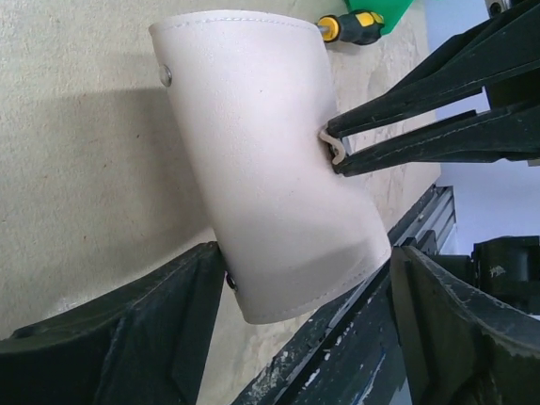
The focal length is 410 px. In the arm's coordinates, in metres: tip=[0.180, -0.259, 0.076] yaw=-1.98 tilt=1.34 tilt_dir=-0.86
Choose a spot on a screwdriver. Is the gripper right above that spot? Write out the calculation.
Screwdriver: pixel (356, 27)
Spot straight below the gripper: (306, 253)
Error right in the picture ~ 0.139 m
Error up in the picture ~ 0.192 m
Picture right, in the arm's axes = (cos(yaw), sin(yaw)) = (cos(-1.98), sin(-1.98)) = (-0.398, -0.917)
Picture up, in the arm's axes = (-sin(yaw), cos(yaw)) = (0.917, -0.398)
Move = error right * picture right + error up * picture up = 0.139 * (-0.398, -0.917) + 0.192 * (0.917, -0.398) = (0.121, -0.204) m
Goal = tip + move = (0.180, -0.259) + (0.121, -0.204) = (0.301, -0.463) m
Distance to move = sqrt(0.121**2 + (-0.204)**2) = 0.237 m
Lined up (within 0.02 m)? 0.237 >= 0.02, so no
